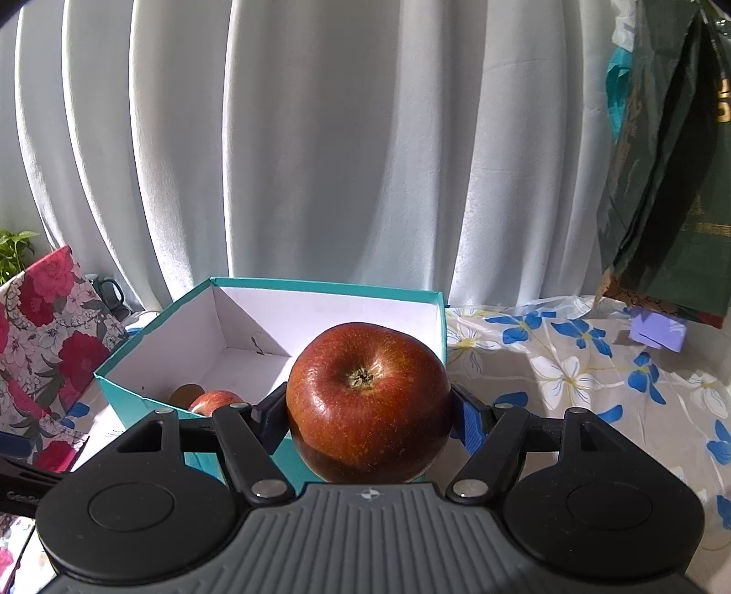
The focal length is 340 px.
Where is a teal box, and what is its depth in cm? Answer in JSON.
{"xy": [237, 335], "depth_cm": 43.2}
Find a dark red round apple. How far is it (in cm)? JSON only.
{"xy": [369, 407], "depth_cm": 10.0}
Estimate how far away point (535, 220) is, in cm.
44.9
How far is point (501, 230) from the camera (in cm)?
46.2
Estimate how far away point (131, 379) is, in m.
0.271
